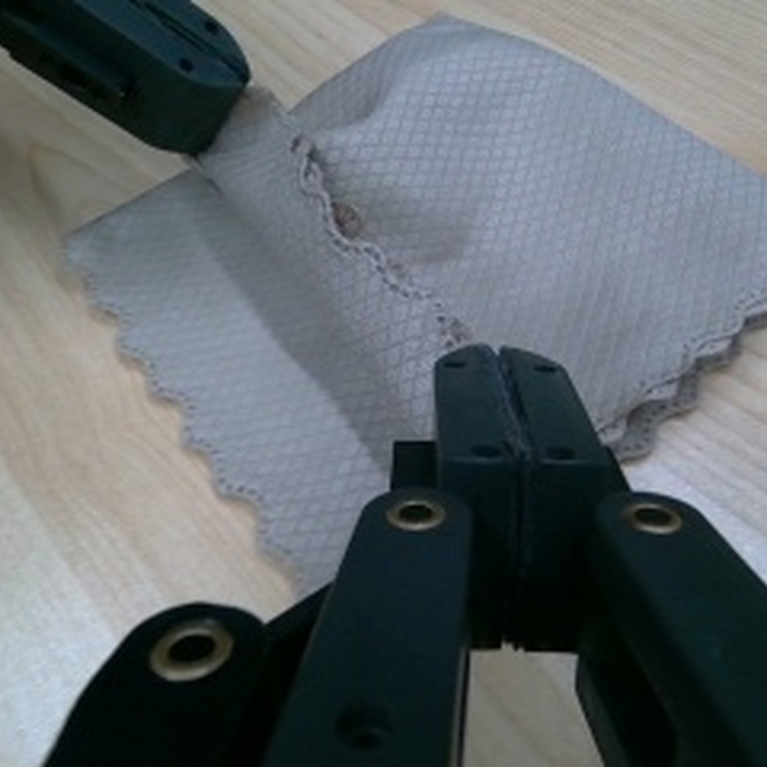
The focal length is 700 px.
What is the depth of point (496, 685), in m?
0.109
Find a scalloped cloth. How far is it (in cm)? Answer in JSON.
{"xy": [468, 202], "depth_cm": 14.4}
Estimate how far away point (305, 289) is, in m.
0.147
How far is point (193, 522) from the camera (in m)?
0.128
